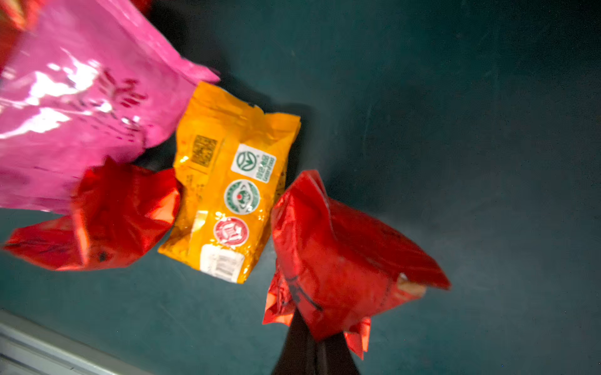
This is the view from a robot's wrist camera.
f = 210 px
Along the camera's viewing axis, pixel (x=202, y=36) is 0.118 m out.
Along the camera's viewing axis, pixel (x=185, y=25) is 0.118 m out.
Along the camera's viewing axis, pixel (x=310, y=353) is 0.064 m out.
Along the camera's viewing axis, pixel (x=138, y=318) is 0.174 m out.
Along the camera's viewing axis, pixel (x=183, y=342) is 0.172 m out.
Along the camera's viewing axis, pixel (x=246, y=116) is 0.102 m out.
